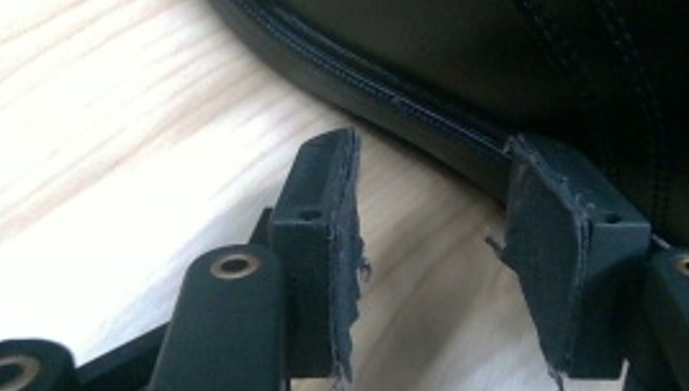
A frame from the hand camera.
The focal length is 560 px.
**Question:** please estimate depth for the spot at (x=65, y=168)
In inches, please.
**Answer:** 4.9 inches or so.

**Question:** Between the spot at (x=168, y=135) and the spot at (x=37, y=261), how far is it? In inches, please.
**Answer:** roughly 1.4 inches

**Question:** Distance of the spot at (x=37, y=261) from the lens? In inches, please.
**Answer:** Roughly 4.6 inches.

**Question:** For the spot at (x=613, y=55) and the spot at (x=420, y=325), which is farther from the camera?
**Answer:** The spot at (x=420, y=325), by depth.

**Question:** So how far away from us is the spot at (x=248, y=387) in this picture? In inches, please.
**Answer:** It's 2.1 inches away.

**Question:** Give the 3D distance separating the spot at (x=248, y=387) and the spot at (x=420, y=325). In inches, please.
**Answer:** My estimate is 2.7 inches.

